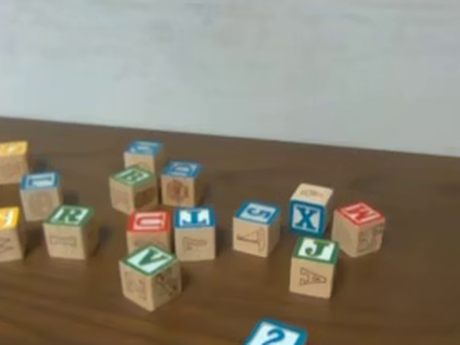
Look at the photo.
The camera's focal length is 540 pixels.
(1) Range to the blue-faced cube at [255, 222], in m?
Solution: 0.413m
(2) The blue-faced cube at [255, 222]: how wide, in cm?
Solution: 3.6cm
